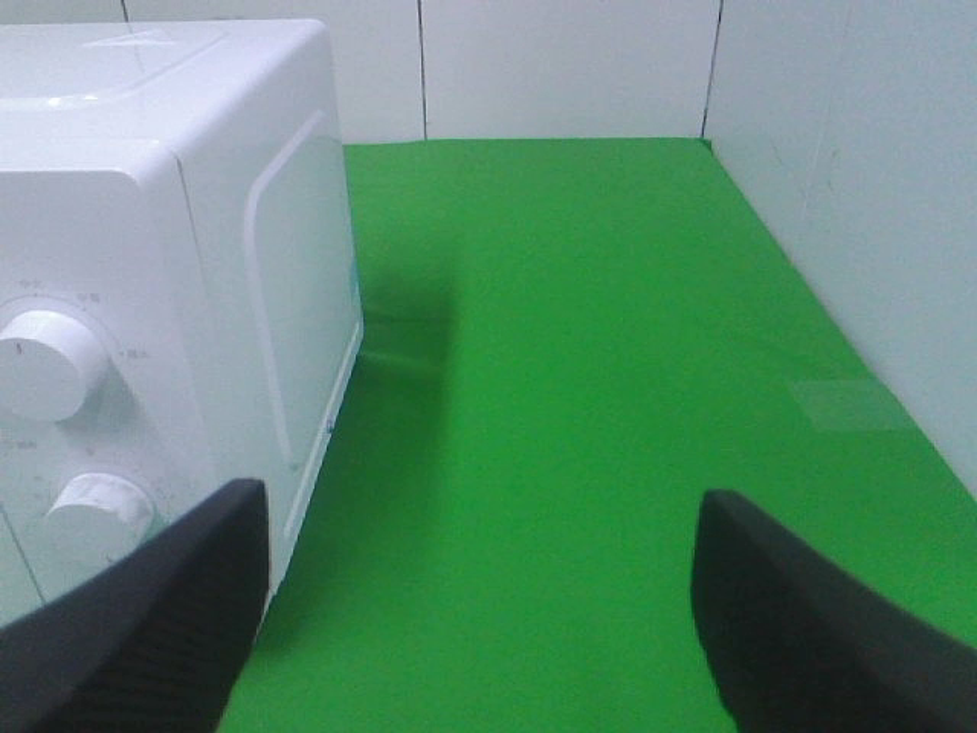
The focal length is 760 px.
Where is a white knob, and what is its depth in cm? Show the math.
Pixel: (52, 359)
Edges: (54, 312), (54, 420)
Span in the image = 420 - 312 = 108 px
Physical span ≈ 3.9 cm
Distance from the camera = focal length × physical span / span in the image = 760 × 3.9 / 108 = 27.4 cm
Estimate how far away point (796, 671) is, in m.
0.09
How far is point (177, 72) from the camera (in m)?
0.35
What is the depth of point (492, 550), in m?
0.43
